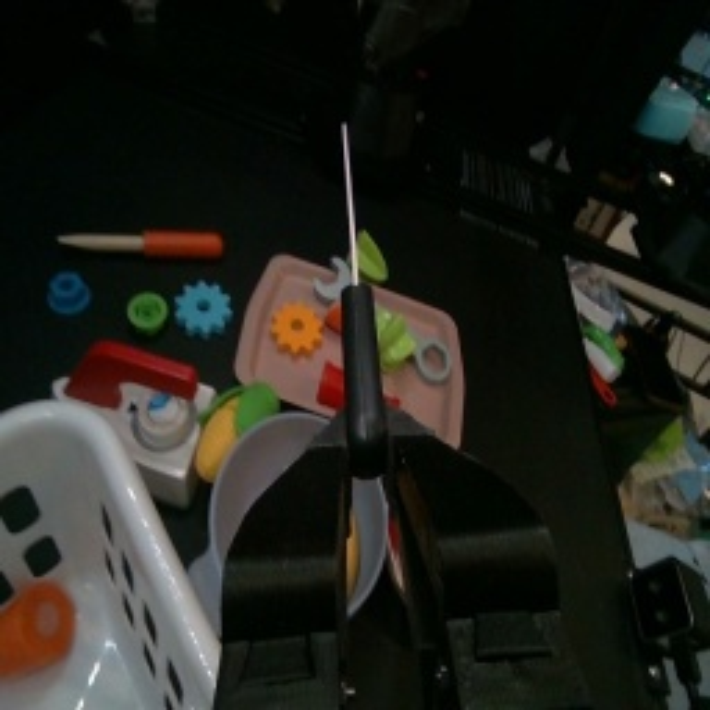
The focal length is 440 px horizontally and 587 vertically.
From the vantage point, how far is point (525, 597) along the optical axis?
0.071 m

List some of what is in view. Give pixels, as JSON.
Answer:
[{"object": "cleaver", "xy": [359, 364]}, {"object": "pink tray", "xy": [323, 336]}, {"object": "grey bowl", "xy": [248, 481]}, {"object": "orange-handled toy", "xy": [156, 248]}]

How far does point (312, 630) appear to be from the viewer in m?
0.070

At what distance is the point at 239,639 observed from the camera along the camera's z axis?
6.9 centimetres

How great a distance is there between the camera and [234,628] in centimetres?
6.9
